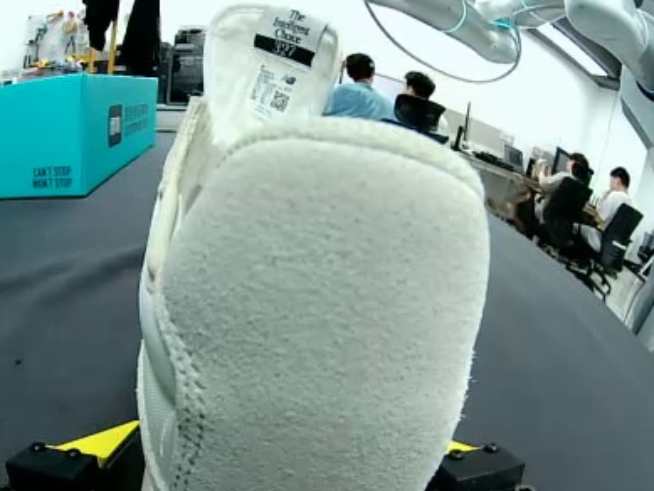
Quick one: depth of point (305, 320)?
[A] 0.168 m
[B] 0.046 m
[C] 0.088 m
B
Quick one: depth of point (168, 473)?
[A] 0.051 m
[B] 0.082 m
A
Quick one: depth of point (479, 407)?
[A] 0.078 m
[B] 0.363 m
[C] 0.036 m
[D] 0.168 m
D
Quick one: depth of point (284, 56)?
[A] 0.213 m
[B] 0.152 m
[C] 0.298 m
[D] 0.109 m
B
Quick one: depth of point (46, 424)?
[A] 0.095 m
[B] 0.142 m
A
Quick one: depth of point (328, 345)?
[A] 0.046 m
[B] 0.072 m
A
